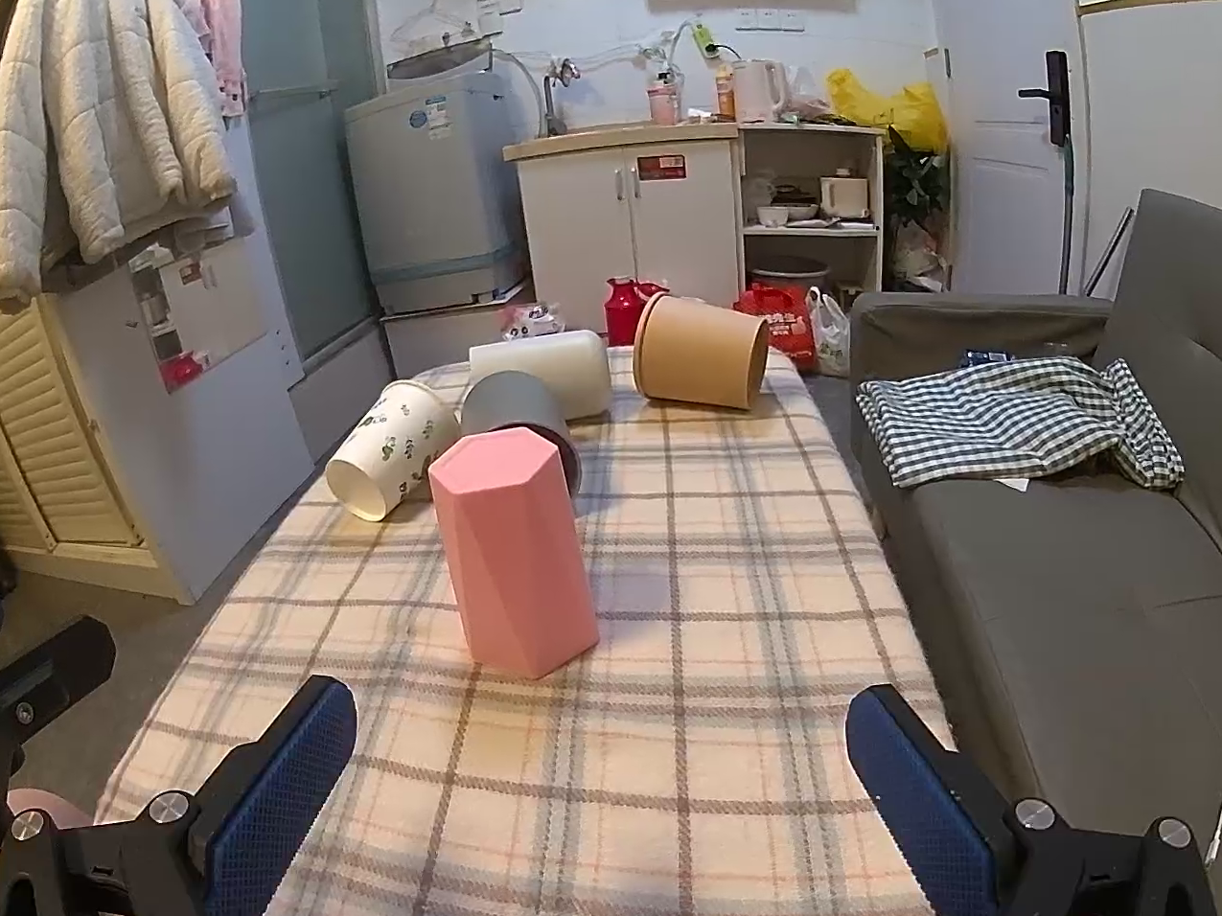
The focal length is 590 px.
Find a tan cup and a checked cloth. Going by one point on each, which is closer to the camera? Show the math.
Tan cup: at (697, 352), depth ≈ 42.3 cm
Checked cloth: at (611, 883), depth ≈ 17.5 cm
Depths: 17.5 < 42.3
Answer: checked cloth
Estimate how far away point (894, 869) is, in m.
0.16
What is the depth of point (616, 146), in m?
1.60
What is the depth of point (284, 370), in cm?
147.2
